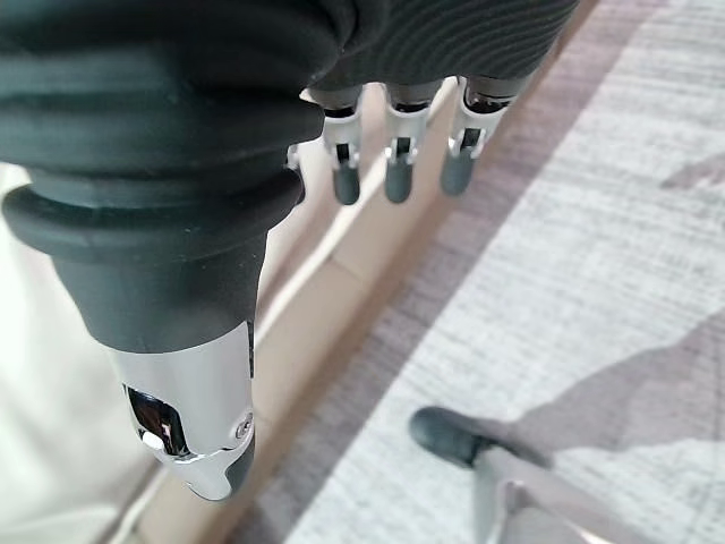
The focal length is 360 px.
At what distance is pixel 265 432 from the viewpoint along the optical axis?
0.428 metres

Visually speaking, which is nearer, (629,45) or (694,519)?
(694,519)

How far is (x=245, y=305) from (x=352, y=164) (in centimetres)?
12.7

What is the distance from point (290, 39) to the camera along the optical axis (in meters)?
0.054

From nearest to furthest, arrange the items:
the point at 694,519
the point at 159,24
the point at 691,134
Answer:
the point at 159,24, the point at 694,519, the point at 691,134

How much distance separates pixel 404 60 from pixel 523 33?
0.028m

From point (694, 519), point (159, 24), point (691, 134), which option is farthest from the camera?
point (691, 134)

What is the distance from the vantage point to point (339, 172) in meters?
0.180

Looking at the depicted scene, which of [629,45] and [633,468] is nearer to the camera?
[633,468]

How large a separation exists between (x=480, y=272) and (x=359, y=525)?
1.447 ft

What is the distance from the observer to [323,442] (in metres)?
0.600

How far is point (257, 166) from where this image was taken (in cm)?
6.0

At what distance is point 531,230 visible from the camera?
23.52 inches

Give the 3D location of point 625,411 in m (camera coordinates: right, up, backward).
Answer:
(0.372, -0.163, -0.475)

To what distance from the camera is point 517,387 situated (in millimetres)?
529

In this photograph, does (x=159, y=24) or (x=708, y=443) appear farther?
(x=708, y=443)

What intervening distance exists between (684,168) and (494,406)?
1.542 ft

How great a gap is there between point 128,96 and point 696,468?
647 millimetres

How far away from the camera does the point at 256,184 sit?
0.061m

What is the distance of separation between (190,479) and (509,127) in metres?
0.780

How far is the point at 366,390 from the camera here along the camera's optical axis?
60.2 centimetres

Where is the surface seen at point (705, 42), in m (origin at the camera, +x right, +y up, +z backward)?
(0.625, 0.429, -0.600)

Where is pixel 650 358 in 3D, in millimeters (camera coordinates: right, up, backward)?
(413, -94, -484)
